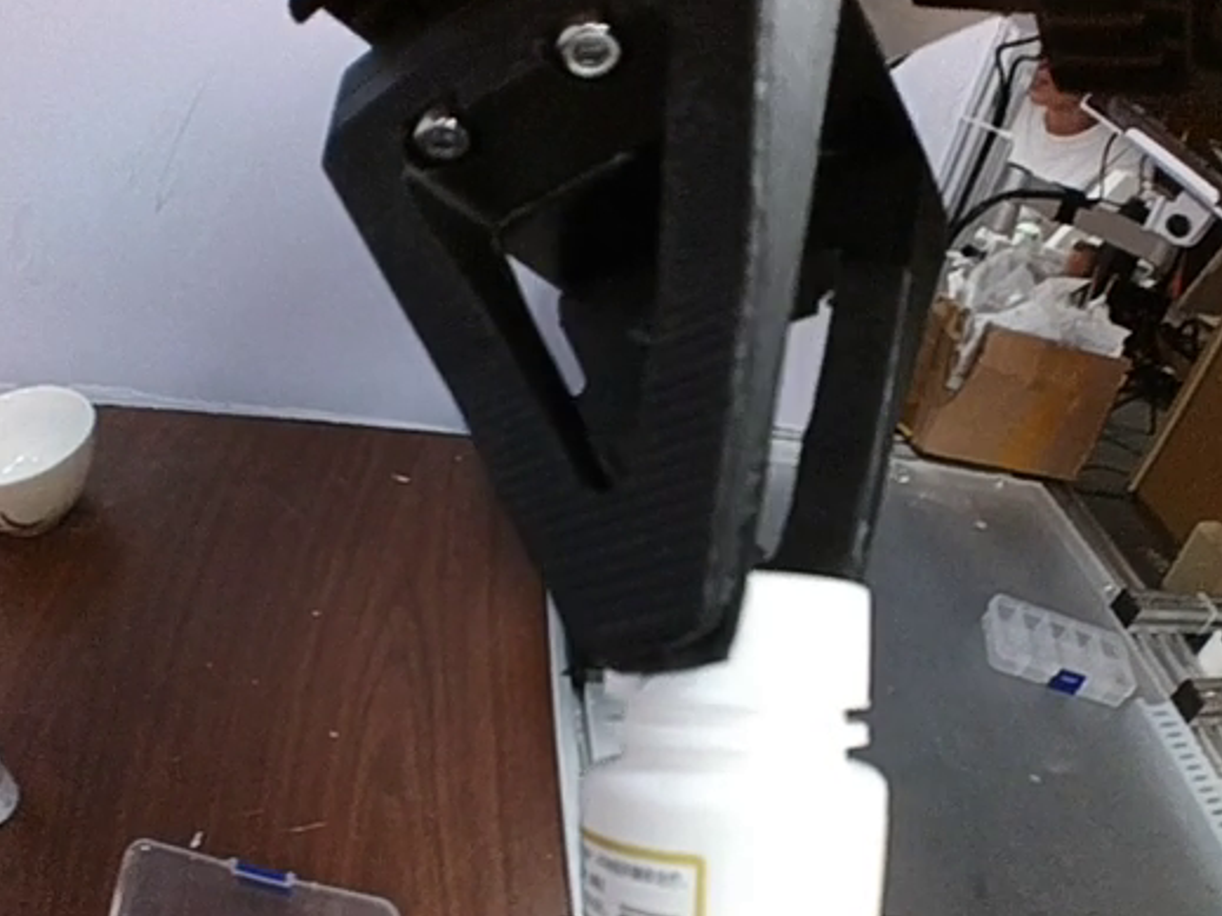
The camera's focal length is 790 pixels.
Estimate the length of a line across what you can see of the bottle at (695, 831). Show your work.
Real size ≈ 3.0 cm
Edges: (582, 831), (884, 831)
Size in the image = 884 − 582 = 302 px
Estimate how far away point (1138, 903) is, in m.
0.419
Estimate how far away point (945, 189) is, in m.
0.596
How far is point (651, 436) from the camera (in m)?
0.068
